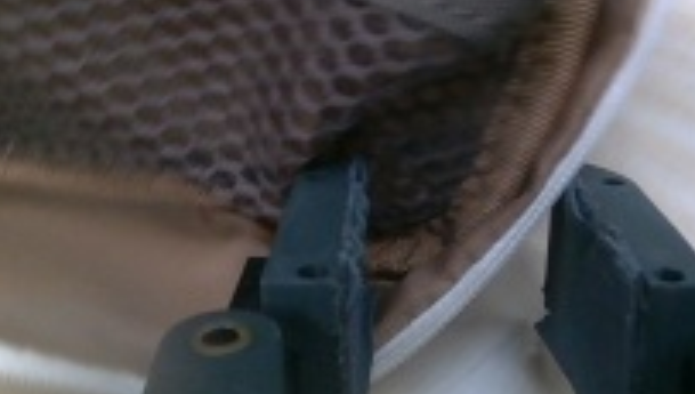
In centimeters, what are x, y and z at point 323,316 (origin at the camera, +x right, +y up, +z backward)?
(-0.2, -1.1, -7.0)

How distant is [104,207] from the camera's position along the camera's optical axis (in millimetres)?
100

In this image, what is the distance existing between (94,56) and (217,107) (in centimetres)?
1.6

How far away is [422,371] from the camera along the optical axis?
119mm

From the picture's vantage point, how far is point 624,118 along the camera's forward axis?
137 mm

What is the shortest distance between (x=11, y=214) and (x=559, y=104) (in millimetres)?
73

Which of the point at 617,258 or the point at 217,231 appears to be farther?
the point at 217,231

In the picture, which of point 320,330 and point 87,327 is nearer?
point 320,330

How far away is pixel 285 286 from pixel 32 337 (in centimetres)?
4.7

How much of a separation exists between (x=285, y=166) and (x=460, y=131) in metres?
0.02

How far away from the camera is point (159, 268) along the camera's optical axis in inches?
3.88

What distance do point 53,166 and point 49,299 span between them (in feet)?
0.06

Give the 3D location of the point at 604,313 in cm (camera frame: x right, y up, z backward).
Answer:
(2.7, -1.2, -7.7)

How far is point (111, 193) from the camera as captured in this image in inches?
3.94

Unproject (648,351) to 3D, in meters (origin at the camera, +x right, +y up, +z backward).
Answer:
(0.029, -0.015, -0.070)

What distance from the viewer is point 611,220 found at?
0.08m

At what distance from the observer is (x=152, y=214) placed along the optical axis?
10.0cm

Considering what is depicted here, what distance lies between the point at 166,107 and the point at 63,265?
26 millimetres

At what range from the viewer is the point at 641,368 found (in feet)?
0.23

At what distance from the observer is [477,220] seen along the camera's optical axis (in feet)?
0.30
